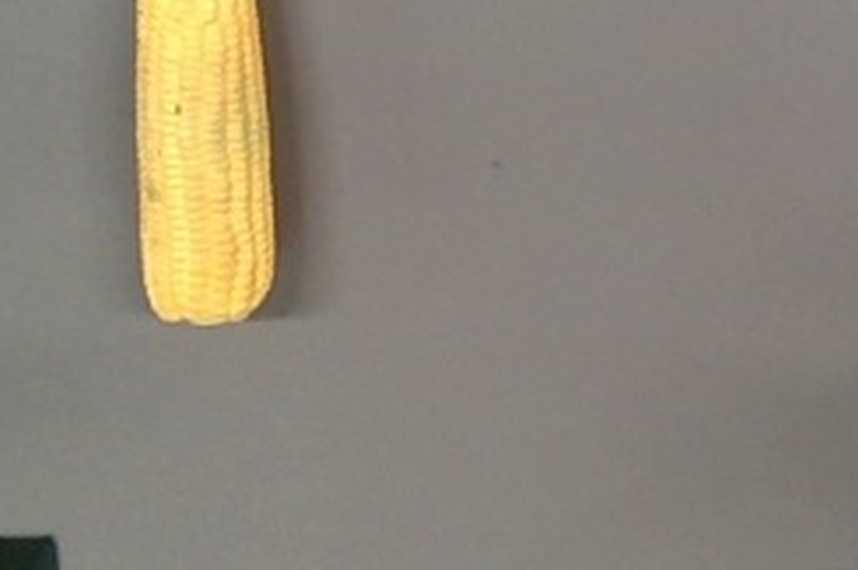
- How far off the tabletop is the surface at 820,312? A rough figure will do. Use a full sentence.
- Measured up from the tabletop, the surface at 820,312 is at 0 centimeters.
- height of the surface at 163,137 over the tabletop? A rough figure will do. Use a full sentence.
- The surface at 163,137 is 4 centimeters above the tabletop.
